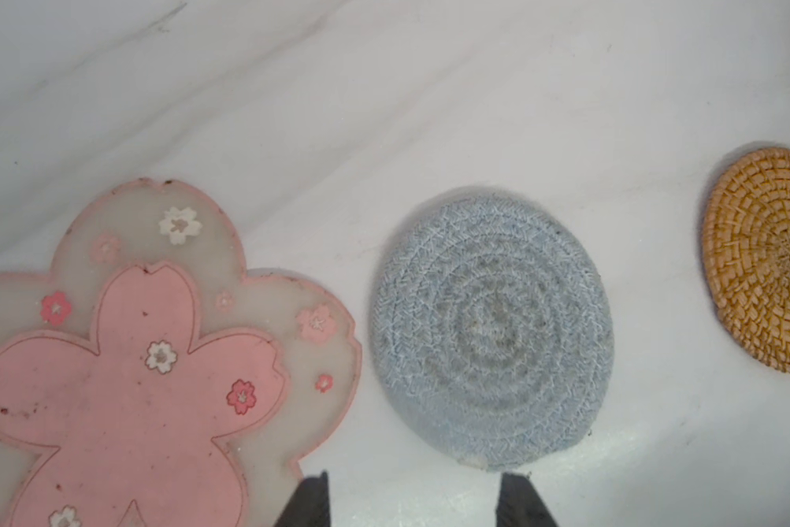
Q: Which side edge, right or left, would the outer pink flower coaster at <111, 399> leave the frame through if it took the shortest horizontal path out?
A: Left
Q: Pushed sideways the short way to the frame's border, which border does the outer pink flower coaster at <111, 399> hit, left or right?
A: Left
